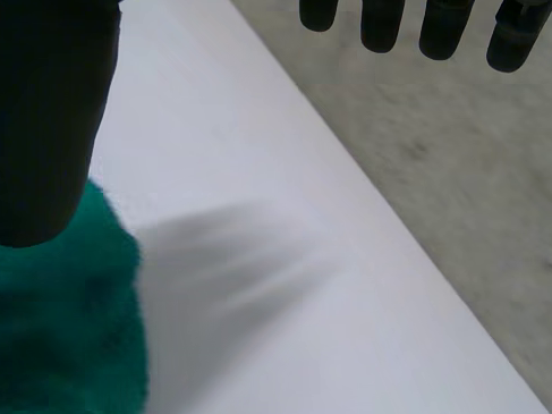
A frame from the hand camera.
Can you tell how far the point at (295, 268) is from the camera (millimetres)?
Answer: 337 millimetres.
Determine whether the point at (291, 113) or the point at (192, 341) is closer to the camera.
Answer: The point at (192, 341).
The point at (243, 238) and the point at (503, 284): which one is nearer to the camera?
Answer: The point at (243, 238).
